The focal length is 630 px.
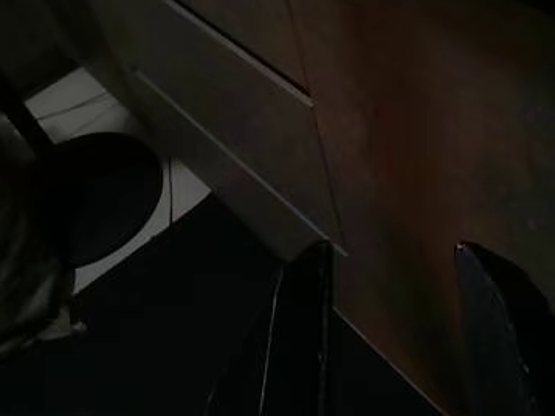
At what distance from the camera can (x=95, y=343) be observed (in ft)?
3.450

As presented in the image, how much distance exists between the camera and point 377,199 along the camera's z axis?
49.9cm

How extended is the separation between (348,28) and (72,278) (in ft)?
2.955

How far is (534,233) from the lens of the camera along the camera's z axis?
0.340m

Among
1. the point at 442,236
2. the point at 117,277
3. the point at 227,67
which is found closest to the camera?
the point at 442,236

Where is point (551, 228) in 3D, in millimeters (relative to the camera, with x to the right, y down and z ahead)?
(148, 11, 323)

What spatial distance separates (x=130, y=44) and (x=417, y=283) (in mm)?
563

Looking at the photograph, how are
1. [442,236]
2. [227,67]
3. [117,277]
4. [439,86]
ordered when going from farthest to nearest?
[117,277], [227,67], [442,236], [439,86]

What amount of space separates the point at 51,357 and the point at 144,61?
0.508m

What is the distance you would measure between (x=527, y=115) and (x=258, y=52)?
28.1 cm

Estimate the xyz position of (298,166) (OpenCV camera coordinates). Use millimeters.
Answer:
(21, -40, 603)

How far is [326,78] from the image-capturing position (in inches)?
17.40

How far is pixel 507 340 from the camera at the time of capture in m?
0.083

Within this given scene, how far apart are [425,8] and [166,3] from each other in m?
0.403

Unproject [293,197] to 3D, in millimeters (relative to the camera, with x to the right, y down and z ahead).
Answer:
(19, -12, 684)

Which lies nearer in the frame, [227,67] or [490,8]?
[490,8]

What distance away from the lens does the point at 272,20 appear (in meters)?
0.457

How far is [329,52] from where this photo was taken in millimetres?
414

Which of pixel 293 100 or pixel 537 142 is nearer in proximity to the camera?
pixel 537 142

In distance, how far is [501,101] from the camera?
11.54 inches

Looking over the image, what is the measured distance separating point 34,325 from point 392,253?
29.78 inches

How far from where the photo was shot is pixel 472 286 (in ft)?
0.333

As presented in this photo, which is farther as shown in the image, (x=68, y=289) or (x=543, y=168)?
(x=68, y=289)
